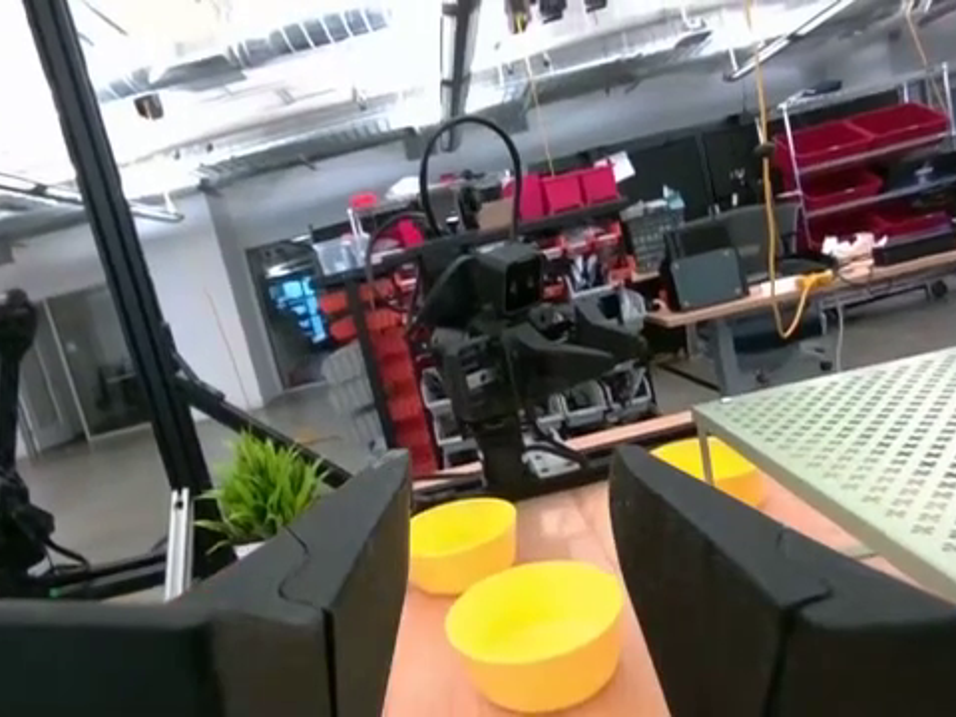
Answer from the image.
From the fingertips, how far forward (along the gripper axis) is the yellow mini bowl seen at x=530, y=624 in millimetres? Format: JSON Answer: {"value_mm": 271}
Give the lateral move that would center the gripper on the yellow mini bowl seen at x=530, y=624. Give it in millimetres. Format: JSON Positive means left. Answer: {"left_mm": -51}
